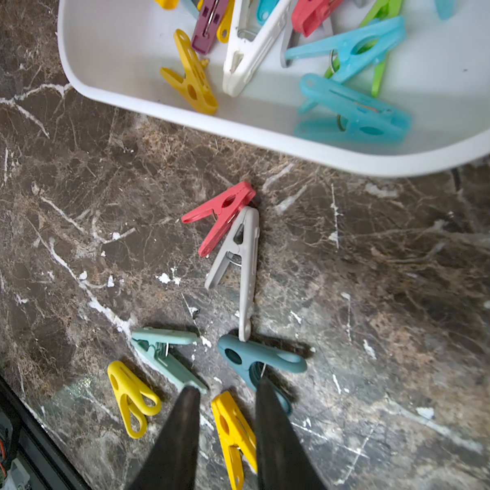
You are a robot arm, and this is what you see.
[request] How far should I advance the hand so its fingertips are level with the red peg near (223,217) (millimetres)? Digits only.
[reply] 104
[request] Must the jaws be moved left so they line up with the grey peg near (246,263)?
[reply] no
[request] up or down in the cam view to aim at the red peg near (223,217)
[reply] up
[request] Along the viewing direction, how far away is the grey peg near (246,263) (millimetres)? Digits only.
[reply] 170
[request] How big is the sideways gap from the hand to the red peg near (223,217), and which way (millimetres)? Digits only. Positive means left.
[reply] +3
